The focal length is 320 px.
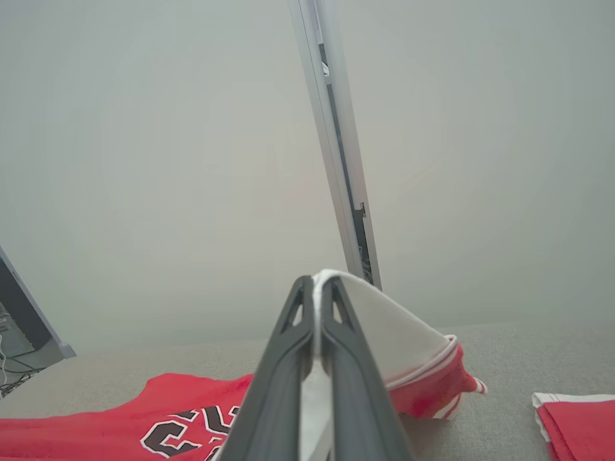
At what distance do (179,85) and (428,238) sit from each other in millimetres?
588

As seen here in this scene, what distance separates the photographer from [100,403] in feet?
1.44

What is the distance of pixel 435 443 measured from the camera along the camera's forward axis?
271 millimetres

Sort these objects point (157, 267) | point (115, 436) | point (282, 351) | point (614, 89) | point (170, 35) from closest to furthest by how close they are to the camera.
point (282, 351)
point (115, 436)
point (614, 89)
point (170, 35)
point (157, 267)

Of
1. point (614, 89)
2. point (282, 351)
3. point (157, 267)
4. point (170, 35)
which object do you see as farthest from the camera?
point (157, 267)

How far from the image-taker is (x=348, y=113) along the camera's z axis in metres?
0.61

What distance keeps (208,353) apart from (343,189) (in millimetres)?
402

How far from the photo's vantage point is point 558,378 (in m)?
0.31

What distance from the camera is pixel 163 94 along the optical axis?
2.154 feet

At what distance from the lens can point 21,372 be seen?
1256mm

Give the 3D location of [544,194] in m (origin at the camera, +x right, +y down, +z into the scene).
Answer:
(0.443, -0.067, 0.582)

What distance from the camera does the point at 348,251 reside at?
0.71m

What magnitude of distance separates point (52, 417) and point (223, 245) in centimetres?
43.1

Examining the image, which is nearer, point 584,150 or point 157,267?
point 584,150

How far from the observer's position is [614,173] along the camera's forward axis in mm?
542

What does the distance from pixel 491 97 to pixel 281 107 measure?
0.37m

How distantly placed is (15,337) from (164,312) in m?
0.92

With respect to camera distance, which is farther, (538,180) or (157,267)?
(157,267)

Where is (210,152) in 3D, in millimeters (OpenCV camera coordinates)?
(-203, -161, 680)

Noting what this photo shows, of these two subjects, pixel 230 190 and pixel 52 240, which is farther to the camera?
pixel 52 240

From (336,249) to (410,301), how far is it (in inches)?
8.51

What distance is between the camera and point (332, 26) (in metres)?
0.57

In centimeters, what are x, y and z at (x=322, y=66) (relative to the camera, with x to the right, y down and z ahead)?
(2.7, -29.5, 59.2)
